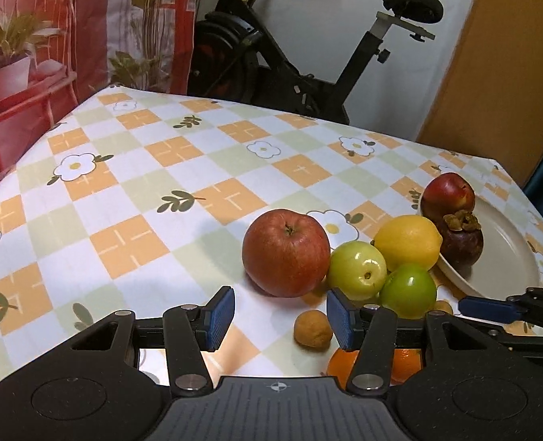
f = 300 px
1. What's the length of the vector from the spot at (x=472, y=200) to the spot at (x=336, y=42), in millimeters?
approx 1097 mm
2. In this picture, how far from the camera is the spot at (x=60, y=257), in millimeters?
Approximately 207 mm.
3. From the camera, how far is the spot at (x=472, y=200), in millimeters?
About 285 mm.
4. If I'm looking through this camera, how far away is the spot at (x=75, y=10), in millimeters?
Depth: 506 mm.
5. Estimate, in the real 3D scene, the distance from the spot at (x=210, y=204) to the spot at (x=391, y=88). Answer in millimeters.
My estimate is 1139 mm.
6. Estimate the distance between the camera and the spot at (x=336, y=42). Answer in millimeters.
1097 mm.
